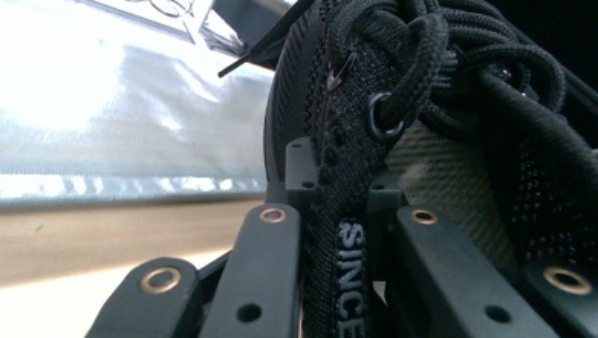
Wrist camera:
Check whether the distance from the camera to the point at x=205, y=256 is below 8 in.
Nope.

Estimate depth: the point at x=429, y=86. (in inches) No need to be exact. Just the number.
3

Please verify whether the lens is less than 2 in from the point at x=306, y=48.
Nope.

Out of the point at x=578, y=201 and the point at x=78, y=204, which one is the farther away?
point at x=78, y=204

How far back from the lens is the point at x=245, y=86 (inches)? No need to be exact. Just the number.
21

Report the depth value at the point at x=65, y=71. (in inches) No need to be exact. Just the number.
13

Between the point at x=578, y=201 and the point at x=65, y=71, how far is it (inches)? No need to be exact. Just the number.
16

